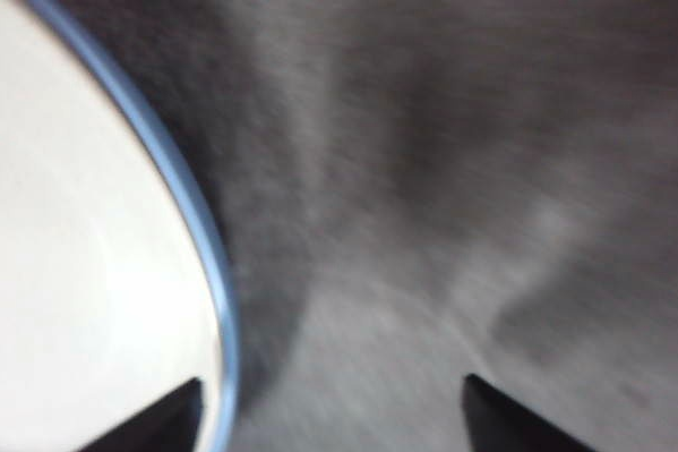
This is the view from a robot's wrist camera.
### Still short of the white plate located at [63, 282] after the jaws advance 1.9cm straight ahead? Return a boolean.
true

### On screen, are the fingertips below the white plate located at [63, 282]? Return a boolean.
true

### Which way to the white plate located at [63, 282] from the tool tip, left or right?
left

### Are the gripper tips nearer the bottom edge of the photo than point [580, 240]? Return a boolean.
true

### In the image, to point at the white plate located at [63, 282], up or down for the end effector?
up

